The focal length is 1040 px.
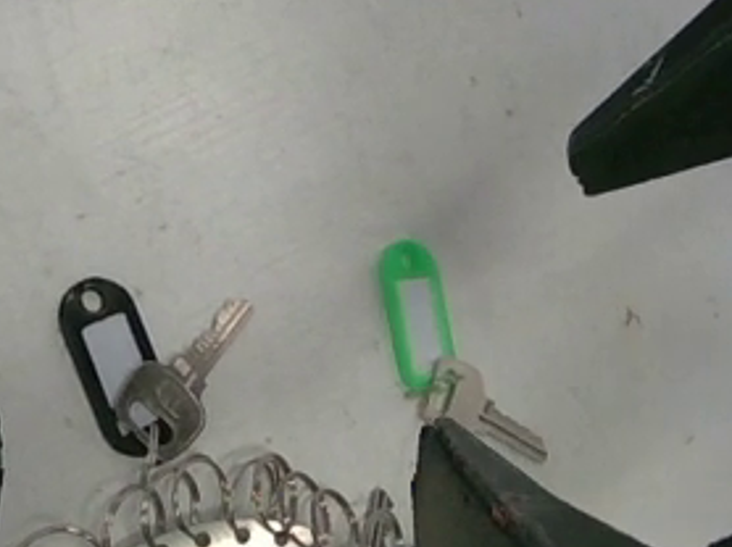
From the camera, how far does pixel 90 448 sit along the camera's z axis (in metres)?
0.257

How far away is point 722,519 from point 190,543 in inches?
8.48

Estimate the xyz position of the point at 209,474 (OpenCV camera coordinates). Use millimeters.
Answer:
(-42, 54, 275)

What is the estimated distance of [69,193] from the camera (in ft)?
0.878

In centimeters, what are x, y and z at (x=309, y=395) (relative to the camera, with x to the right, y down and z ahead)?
(-1.7, 3.5, 29.9)

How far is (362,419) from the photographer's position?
307 millimetres

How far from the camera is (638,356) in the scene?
1.252ft

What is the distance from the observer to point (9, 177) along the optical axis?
0.849 feet

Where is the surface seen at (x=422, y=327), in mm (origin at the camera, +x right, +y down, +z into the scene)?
(17, 17, 325)

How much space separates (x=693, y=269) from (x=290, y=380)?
0.185 m

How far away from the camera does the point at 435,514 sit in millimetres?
132

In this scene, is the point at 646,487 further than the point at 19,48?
Yes

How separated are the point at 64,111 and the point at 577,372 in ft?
0.634

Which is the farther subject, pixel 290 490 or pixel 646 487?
pixel 646 487

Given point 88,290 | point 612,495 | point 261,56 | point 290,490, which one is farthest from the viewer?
point 612,495

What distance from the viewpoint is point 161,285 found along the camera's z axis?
27.8 centimetres

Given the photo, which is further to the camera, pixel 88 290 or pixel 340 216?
pixel 340 216

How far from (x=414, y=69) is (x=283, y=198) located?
7.2cm

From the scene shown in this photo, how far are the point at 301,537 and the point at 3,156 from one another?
131mm

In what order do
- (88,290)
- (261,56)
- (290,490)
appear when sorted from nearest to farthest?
(88,290)
(290,490)
(261,56)

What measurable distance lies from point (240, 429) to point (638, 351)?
16.4 cm

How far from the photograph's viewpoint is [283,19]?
1.050 ft

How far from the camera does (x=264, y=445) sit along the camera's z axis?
0.287 meters
